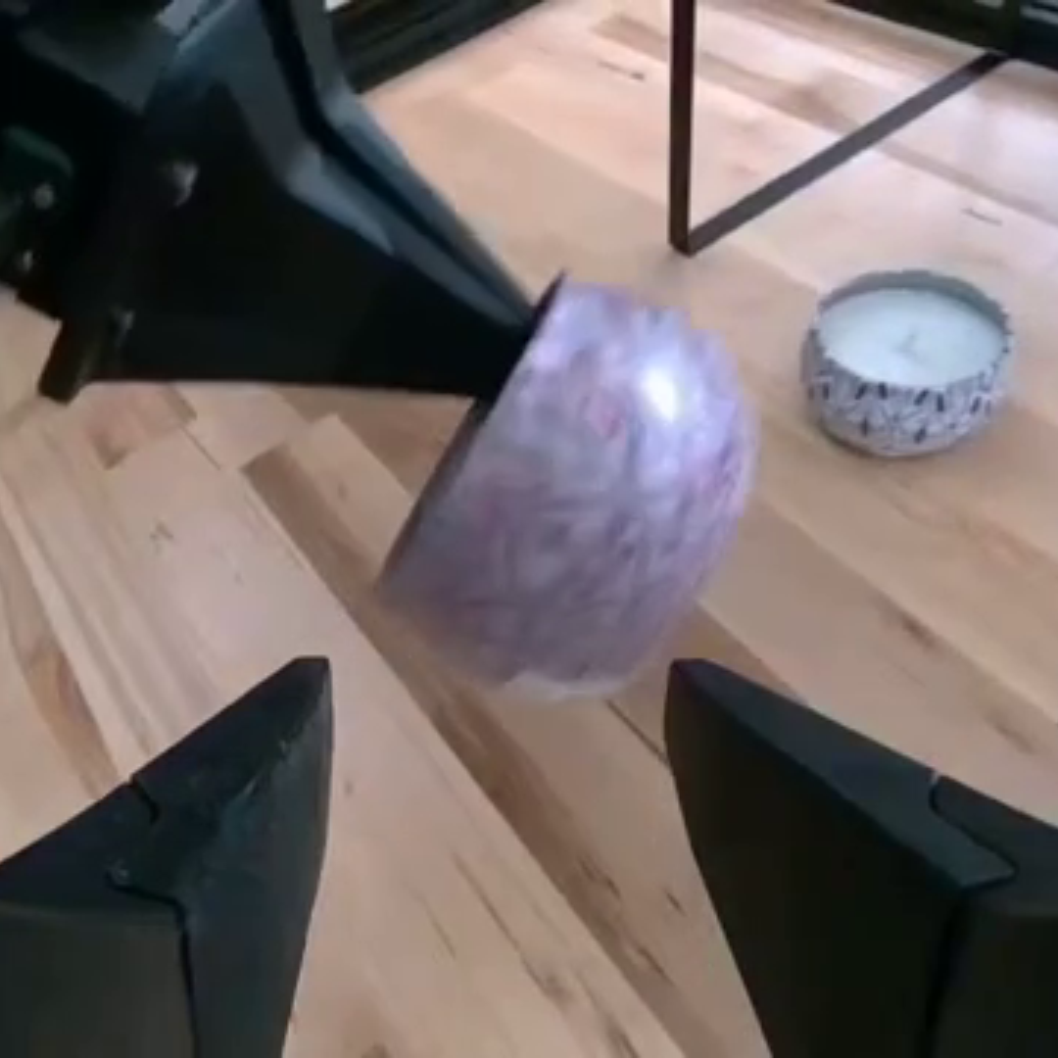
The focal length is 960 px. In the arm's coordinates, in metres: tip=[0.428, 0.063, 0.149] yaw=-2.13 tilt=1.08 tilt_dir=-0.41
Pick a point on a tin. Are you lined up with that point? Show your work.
Tin: at (571, 486)
Where the gripper would land, going straight down: (650, 1028)
Error right in the image ≈ 0.009 m, after correcting for the viewing angle (in raw pixels, the point is left of the landing spot)
Error up in the image ≈ 0.023 m
Image right, in the arm's axes = (cos(yaw), sin(yaw)) = (cos(-2.13), sin(-2.13)) = (-0.531, -0.848)
Image up, in the arm's axes = (-sin(yaw), cos(yaw)) = (0.848, -0.531)
Move = error right · image right + error up · image up = 0.009 · (-0.531, -0.848) + 0.023 · (0.848, -0.531) = (0.015, -0.020) m
Target = tip + move = (0.428, 0.063) + (0.015, -0.020) = (0.443, 0.043) m
Length of the move = √(0.015² + (-0.020)²) = 0.025 m
Lined up (within 0.02 m)? 0.025 ≥ 0.02, so no
